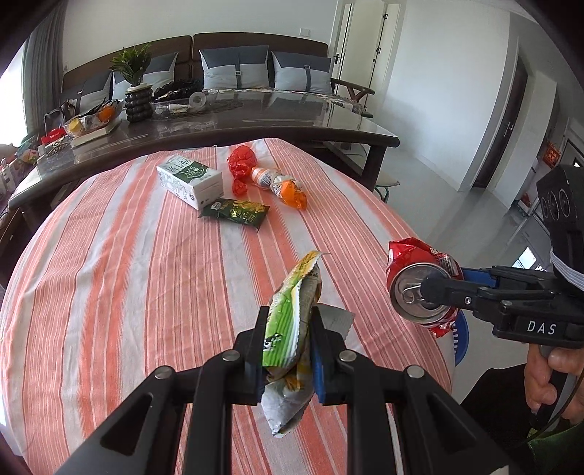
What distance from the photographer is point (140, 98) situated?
47.3cm

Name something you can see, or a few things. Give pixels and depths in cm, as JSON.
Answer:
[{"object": "milk carton", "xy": [190, 179], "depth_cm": 25.5}, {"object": "green snack wrapper", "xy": [292, 311], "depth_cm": 9.3}]

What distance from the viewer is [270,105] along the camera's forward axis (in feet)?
2.230

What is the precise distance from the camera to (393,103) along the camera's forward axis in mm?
2010

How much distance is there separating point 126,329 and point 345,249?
0.249 metres

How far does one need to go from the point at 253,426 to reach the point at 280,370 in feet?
0.308

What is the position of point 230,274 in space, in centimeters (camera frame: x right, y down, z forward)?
(-5.7, 2.2, 21.7)

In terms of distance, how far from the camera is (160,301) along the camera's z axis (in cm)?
18.3

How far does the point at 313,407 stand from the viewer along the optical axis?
0.461 feet

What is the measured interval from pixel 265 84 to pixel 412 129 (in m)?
1.634

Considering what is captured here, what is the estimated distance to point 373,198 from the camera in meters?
0.342

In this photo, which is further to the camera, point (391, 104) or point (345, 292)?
point (391, 104)

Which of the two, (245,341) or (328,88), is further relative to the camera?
(328,88)

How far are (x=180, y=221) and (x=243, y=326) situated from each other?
0.160 meters

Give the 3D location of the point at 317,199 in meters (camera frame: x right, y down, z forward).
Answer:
(0.043, -0.076, 0.317)

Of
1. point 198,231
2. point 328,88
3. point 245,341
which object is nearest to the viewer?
point 245,341

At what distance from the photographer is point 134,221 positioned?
0.250 meters

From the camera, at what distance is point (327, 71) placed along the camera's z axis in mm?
1511
